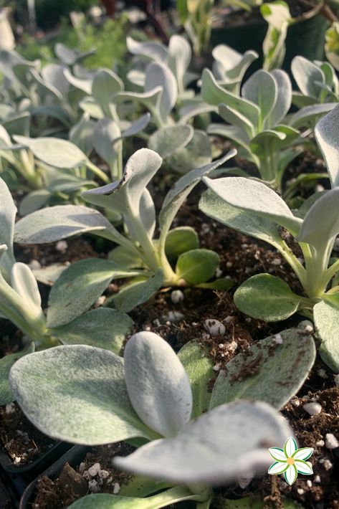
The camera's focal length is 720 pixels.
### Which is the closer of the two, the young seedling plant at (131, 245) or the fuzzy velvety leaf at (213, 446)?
fuzzy velvety leaf

